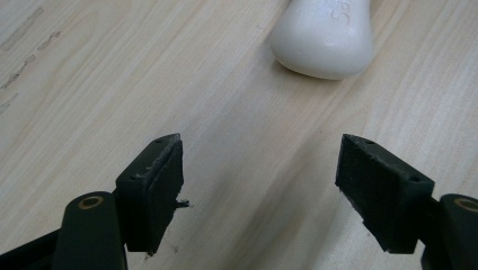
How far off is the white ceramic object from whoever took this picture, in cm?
11.6

